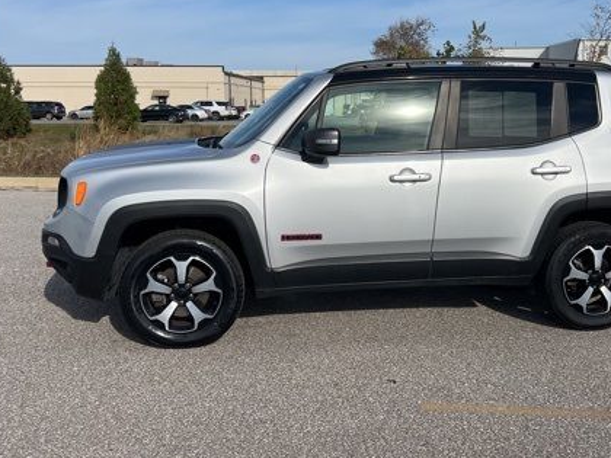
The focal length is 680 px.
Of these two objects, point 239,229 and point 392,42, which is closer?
point 239,229

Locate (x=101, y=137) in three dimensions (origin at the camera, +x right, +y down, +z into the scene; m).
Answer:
(-4.29, -1.94, 14.53)

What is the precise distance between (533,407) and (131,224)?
2632 mm

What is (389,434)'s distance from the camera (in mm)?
3403

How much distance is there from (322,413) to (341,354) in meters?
0.80

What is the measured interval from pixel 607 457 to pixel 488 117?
2.31m

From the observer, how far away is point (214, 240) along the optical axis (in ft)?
14.5

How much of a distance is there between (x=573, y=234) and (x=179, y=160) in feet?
8.95

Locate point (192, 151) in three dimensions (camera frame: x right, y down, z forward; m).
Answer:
(-0.78, -0.54, 4.76)

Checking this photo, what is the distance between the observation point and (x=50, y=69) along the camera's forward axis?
7483 centimetres

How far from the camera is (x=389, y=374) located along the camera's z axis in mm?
4078

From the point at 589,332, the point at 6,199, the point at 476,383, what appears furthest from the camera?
the point at 6,199

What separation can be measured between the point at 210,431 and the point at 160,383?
670 millimetres

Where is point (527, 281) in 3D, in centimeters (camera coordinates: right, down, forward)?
(156, 37, 467)

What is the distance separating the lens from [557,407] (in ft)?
11.8

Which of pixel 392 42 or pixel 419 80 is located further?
pixel 392 42

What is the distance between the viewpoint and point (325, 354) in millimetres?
4401

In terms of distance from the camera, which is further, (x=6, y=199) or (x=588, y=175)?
(x=6, y=199)

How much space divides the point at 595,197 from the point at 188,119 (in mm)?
52737

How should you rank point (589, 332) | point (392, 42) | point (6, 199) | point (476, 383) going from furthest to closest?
point (392, 42) → point (6, 199) → point (589, 332) → point (476, 383)

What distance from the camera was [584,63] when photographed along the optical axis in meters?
4.76

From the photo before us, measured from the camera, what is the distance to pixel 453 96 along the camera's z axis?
177 inches

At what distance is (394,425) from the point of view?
348 centimetres
